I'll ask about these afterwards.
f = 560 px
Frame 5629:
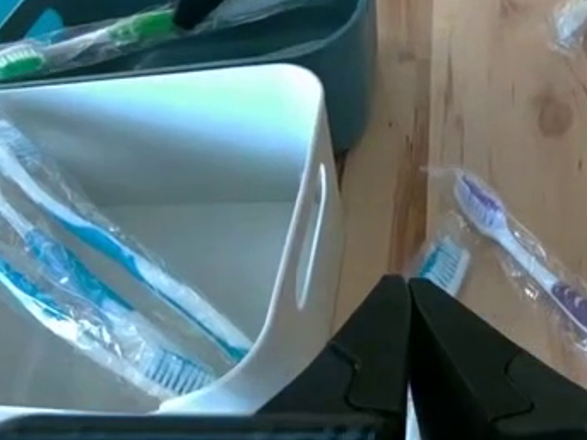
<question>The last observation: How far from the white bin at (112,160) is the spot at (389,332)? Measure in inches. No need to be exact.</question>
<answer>9 inches</answer>
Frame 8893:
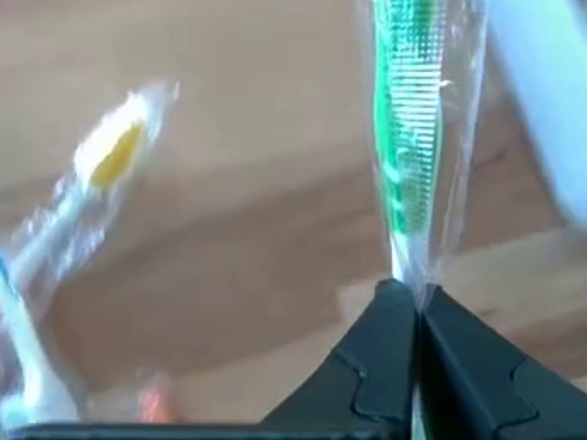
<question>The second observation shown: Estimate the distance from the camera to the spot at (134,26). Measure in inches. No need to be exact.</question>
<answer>7 inches</answer>
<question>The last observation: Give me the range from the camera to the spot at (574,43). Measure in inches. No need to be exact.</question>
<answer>6 inches</answer>
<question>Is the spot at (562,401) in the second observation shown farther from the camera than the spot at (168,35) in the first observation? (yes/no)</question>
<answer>no</answer>
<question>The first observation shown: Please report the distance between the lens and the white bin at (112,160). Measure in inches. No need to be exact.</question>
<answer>11 inches</answer>
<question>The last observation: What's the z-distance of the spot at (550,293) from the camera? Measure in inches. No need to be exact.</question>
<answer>6 inches</answer>
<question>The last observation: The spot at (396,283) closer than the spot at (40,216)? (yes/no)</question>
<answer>yes</answer>
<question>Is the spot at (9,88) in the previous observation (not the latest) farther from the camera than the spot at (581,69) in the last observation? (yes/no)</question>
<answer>yes</answer>
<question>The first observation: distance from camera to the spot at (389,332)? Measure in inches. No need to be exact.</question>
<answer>3 inches</answer>
